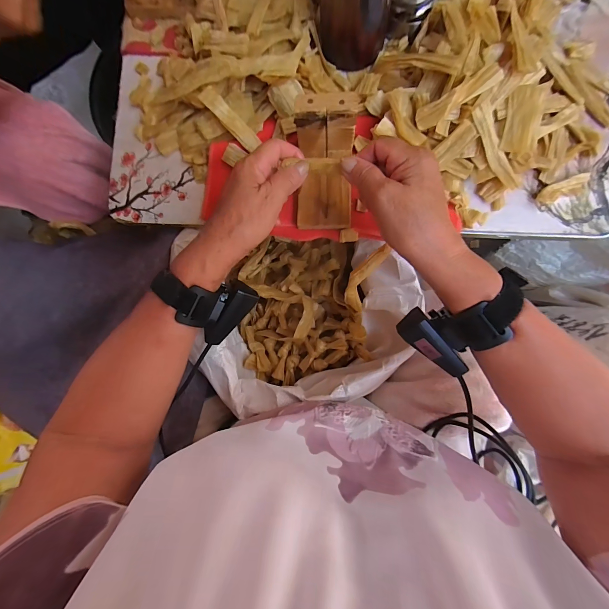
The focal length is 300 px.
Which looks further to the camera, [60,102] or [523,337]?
[60,102]

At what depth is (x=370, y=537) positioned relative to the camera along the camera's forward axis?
188mm

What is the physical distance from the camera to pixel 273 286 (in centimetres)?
45.8

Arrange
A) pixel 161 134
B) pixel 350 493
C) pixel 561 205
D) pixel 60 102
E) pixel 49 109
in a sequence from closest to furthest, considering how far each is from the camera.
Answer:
pixel 350 493 < pixel 561 205 < pixel 161 134 < pixel 49 109 < pixel 60 102

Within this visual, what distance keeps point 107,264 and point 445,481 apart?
46.2 cm

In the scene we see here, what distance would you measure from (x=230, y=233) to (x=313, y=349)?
21.8 centimetres

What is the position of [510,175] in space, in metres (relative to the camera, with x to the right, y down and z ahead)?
(0.217, -0.136, 0.319)

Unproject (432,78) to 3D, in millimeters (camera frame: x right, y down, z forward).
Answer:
(137, -242, 325)

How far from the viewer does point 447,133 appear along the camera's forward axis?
1.055ft

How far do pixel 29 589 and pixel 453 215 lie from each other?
0.422 meters

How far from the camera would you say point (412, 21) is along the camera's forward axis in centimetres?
34.6

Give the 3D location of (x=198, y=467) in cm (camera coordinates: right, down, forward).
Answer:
(-7.8, 11.9, 22.1)

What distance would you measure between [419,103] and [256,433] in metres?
0.368

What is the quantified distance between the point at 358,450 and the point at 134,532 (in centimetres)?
16.7

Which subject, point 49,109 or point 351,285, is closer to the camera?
point 351,285

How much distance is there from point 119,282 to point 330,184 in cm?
29.8

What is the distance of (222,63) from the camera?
33.4 centimetres

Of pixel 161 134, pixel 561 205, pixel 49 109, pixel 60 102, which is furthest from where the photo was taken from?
pixel 60 102

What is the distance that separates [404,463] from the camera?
0.792 feet

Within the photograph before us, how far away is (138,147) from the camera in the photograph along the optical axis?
0.395 m

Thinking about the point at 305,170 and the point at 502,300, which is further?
the point at 305,170

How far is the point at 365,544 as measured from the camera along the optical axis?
0.605 feet

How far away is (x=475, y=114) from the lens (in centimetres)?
31.0
